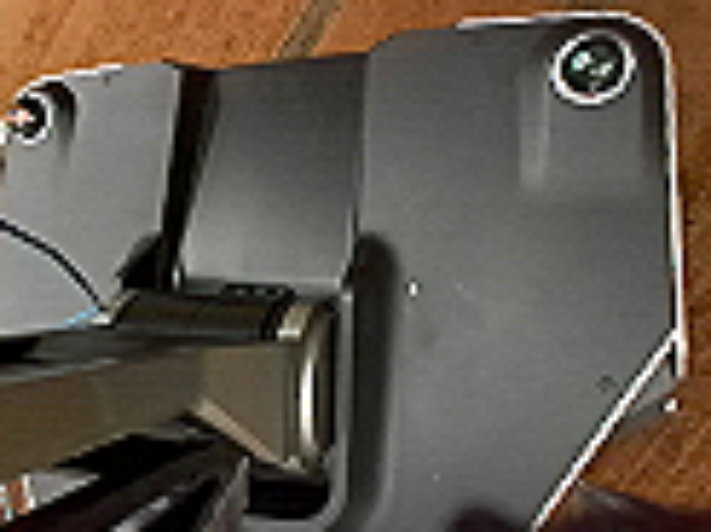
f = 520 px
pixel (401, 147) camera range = 0.423 m
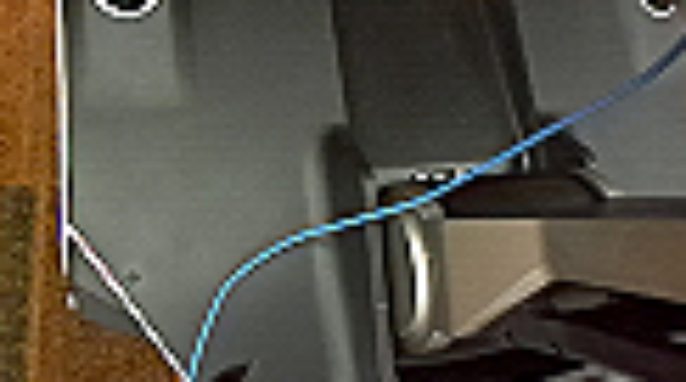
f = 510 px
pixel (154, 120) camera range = 0.401 m
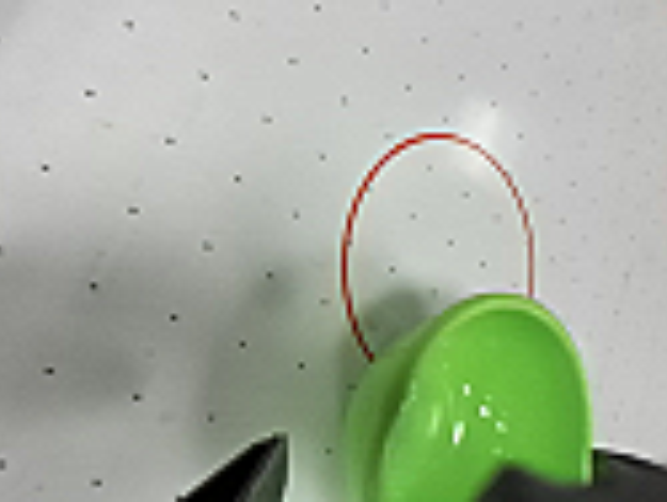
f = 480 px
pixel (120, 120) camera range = 0.151 m
